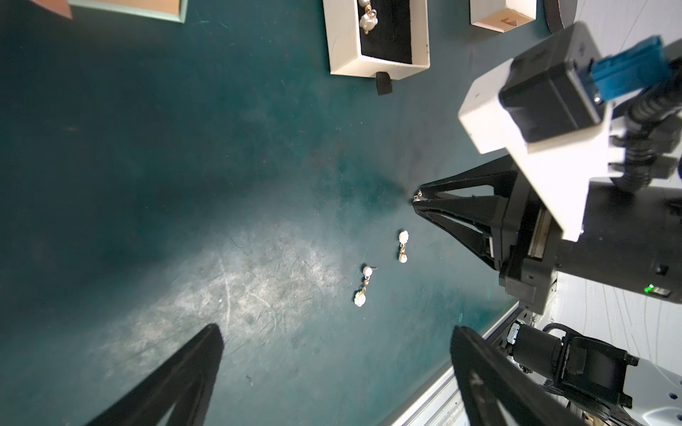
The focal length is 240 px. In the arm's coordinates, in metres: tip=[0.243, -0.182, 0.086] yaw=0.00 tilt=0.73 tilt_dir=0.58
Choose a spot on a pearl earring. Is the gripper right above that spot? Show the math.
Pearl earring: at (368, 18)
Going straight down, the gripper lands at: (269, 280)
Gap right in the image: about 0.060 m
Gap up in the image: about 0.159 m
Image right, in the arm's axes = (cos(yaw), sin(yaw)) = (cos(0.00), sin(0.00)) = (1.000, 0.000)
Image up, in the arm's axes = (-sin(yaw), cos(yaw)) = (0.000, 1.000)
Move = gap right * image right + gap up * image up = 0.060 * (1.000, 0.000) + 0.159 * (0.000, 1.000) = (0.060, 0.159) m
New position = tip + move = (0.243, -0.182) + (0.060, 0.159) = (0.303, -0.023) m
Distance to move = sqrt(0.060^2 + 0.159^2) = 0.170 m
Lined up (within 0.02 m)? 0.170 >= 0.02, so no
